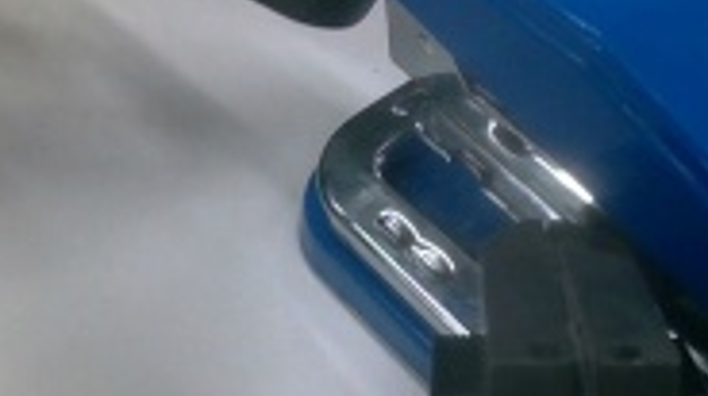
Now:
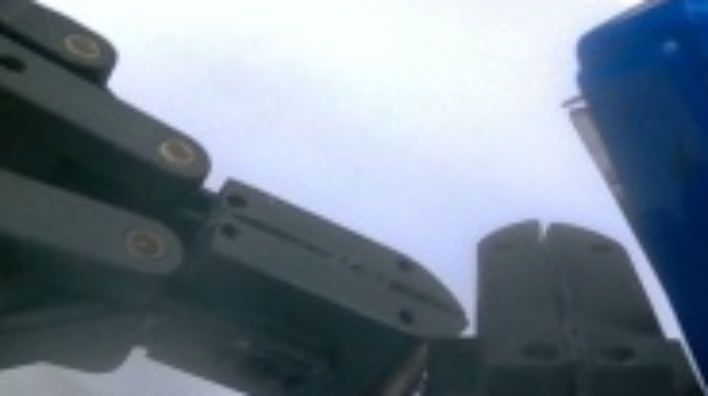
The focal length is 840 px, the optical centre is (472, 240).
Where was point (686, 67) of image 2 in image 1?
moved
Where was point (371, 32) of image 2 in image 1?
out of view
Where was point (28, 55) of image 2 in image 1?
out of view
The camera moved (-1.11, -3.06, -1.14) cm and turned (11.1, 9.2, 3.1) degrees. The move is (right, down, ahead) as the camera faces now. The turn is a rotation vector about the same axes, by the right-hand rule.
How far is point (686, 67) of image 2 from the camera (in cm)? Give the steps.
In image 1: it moved, so can't triangulate
Estimated depth ~ 6.7 cm
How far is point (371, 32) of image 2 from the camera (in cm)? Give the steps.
In image 1: out of view, so can't triangulate
Estimated depth ~ 28.2 cm
